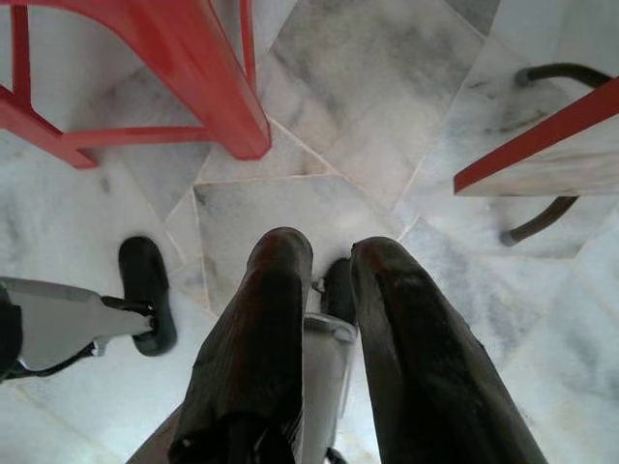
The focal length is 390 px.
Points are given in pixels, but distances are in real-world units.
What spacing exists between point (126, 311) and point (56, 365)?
0.13m

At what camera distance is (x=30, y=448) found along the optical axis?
66.8 centimetres

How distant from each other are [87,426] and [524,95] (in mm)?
933

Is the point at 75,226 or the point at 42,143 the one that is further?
the point at 75,226

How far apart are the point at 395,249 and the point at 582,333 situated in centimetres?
75.3

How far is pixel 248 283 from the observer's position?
75 mm

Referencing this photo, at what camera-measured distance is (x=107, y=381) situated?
2.184 feet

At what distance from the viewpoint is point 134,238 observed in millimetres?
656

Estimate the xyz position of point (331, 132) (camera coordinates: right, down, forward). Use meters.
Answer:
(0.042, -0.158, 0.663)

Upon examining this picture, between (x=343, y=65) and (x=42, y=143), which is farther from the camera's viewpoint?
(x=343, y=65)

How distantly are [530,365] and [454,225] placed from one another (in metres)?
0.27

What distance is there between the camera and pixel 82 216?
2.192 feet

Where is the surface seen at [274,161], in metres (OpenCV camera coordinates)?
(-0.054, -0.109, 0.664)

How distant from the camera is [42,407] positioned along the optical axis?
2.188 ft

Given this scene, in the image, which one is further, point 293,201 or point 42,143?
point 293,201

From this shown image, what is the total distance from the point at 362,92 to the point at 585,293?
0.51 metres

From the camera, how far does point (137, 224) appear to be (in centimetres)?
66.7

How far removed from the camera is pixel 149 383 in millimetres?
665

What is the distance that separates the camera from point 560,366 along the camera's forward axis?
0.66m

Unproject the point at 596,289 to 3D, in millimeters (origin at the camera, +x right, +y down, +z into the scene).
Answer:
(494, 108, 662)

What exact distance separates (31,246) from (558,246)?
89.9 cm
